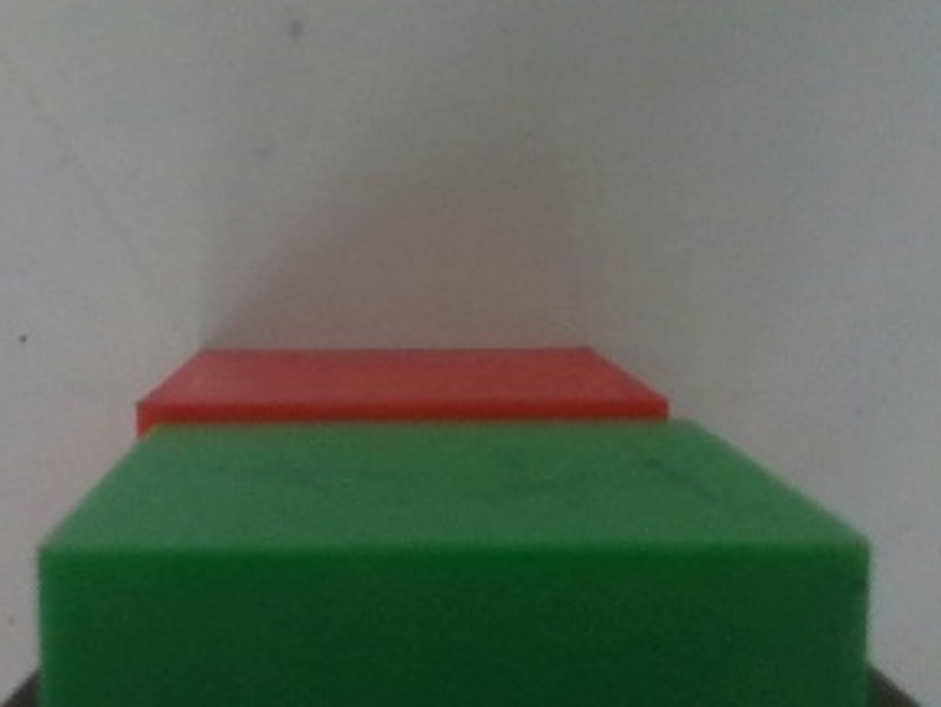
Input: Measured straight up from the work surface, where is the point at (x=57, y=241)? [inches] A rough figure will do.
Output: 0 inches
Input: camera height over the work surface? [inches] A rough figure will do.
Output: 7 inches
